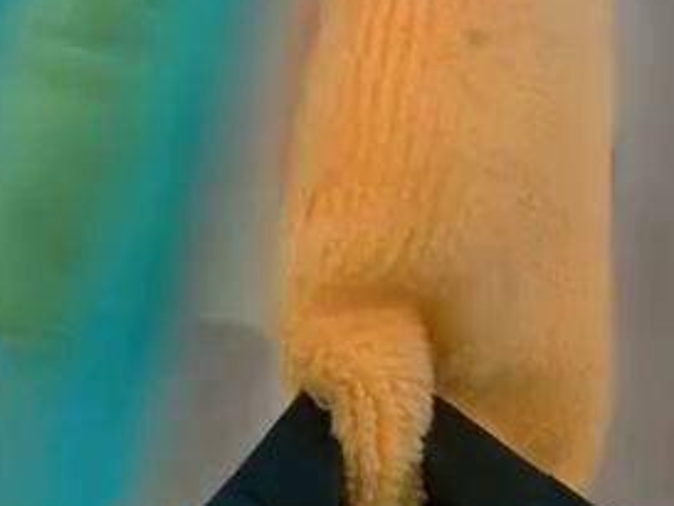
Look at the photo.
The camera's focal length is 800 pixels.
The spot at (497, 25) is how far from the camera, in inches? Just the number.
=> 4.5
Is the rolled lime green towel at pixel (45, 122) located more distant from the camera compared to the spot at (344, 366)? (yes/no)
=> yes
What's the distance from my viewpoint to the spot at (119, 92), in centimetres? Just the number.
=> 24.5
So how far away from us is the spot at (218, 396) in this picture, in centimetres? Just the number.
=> 23.5
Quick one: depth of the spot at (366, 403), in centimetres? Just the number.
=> 8.6
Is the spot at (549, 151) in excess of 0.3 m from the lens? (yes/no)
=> no
